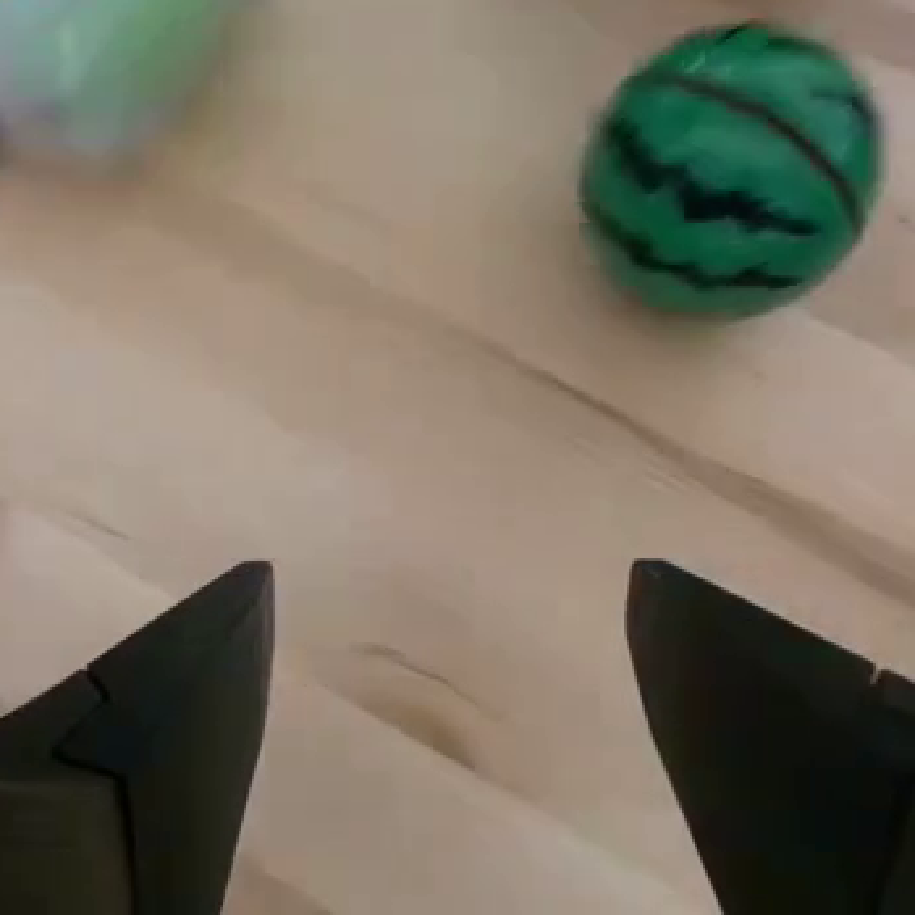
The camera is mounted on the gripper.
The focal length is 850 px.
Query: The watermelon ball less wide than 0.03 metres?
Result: nope
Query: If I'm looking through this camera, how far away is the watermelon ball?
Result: 0.154 metres
